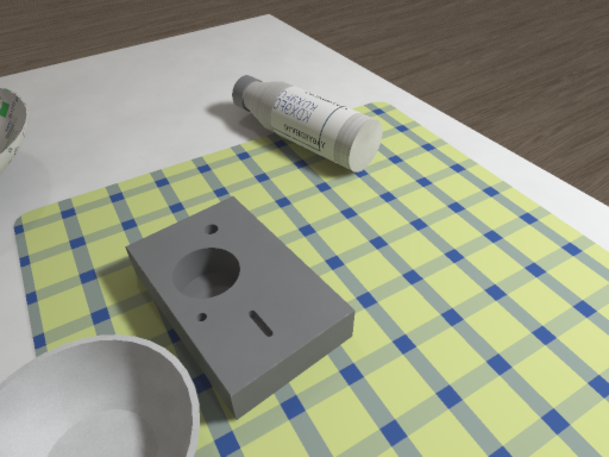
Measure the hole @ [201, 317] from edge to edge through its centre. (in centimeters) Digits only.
0.5
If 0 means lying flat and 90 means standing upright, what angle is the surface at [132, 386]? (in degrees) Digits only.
46
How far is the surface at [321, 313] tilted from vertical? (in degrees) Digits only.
90
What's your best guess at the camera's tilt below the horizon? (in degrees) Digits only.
44
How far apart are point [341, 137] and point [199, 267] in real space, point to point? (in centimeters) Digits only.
14.4
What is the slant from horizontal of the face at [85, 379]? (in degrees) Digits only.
54
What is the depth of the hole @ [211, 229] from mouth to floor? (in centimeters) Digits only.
0.7
